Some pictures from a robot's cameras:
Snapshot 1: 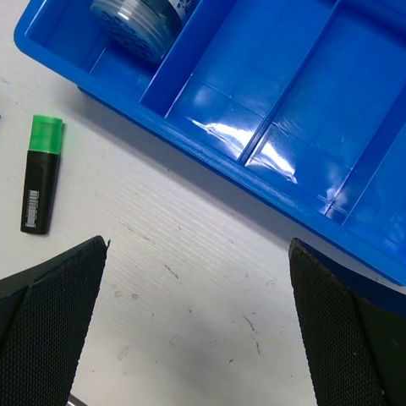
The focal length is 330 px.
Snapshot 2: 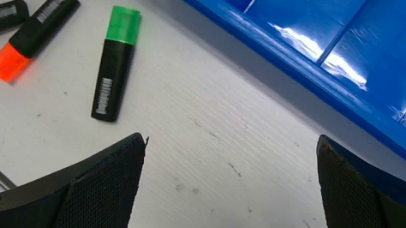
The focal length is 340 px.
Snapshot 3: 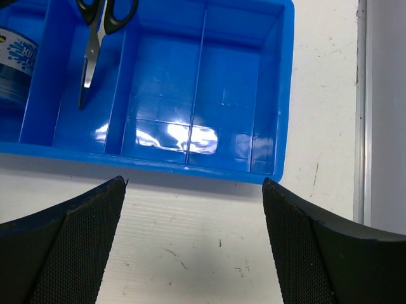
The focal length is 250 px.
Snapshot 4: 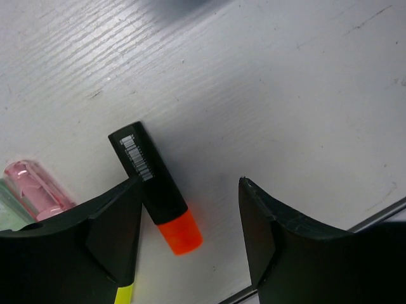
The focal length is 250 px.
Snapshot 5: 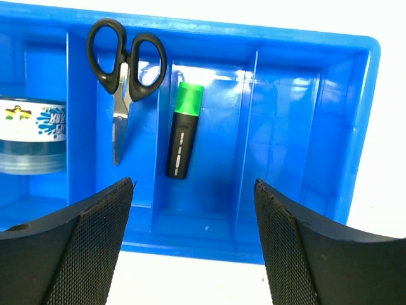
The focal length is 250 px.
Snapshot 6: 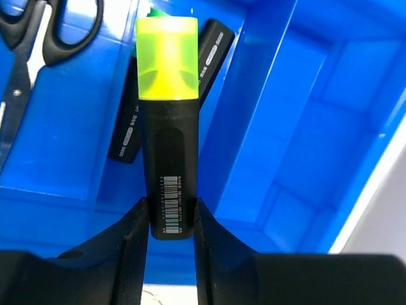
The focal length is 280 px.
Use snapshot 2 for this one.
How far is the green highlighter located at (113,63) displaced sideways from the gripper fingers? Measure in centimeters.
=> It's 11.2 cm left.
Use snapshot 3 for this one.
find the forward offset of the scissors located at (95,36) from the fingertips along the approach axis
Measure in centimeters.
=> 18.1 cm more.
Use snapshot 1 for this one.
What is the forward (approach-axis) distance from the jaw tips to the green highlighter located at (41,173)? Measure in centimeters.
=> That'd be 12.4 cm.
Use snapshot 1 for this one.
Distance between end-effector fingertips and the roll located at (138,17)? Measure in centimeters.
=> Estimated at 18.0 cm.
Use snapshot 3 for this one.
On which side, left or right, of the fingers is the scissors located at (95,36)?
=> Left.
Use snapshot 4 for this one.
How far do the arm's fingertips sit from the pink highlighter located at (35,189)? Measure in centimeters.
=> I estimate 10.5 cm.
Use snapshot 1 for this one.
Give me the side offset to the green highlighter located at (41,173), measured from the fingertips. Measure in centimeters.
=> My estimate is 14.3 cm left.
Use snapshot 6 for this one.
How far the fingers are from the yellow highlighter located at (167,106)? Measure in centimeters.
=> Around 5.6 cm to the yellow highlighter located at (167,106).
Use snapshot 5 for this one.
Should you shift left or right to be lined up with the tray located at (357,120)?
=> Right, no doubt.
